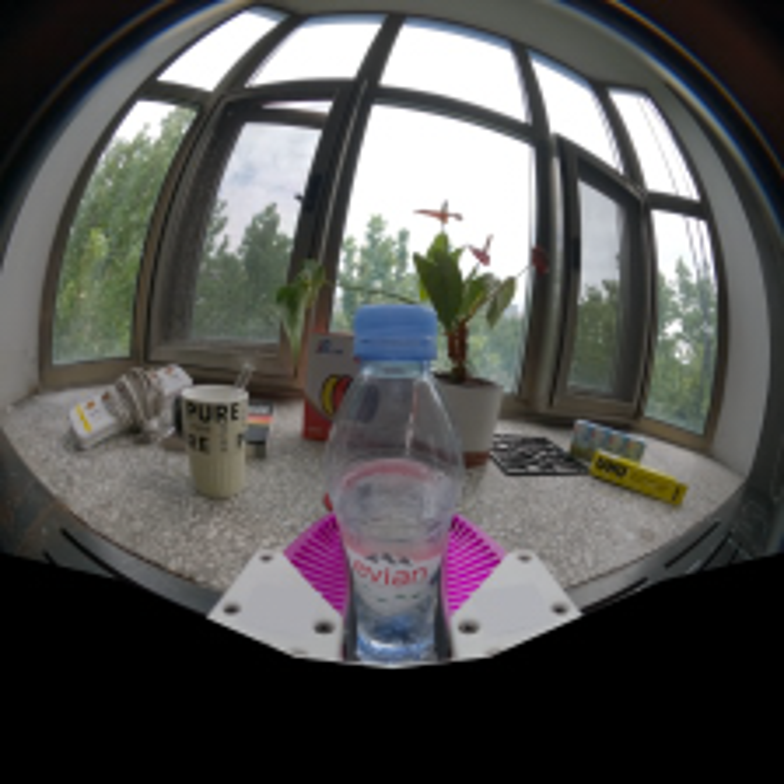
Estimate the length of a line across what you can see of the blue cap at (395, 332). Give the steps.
Physical size ≈ 1.7 cm
Edge pixels: (395, 306), (395, 358)
Apparent size = 358 - 306 = 52 px
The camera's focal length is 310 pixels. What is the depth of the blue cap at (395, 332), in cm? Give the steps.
Depth = focal length × physical size / apparent size = 310 × 1.7 / 52 = 10.1 cm
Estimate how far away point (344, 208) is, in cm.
78.3
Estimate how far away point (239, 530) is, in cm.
28.0
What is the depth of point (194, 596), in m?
0.168
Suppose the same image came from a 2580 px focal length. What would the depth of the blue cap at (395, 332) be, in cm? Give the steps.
Depth = focal length × physical size / apparent size = 2580 × 1.7 / 52 = 84.3 cm
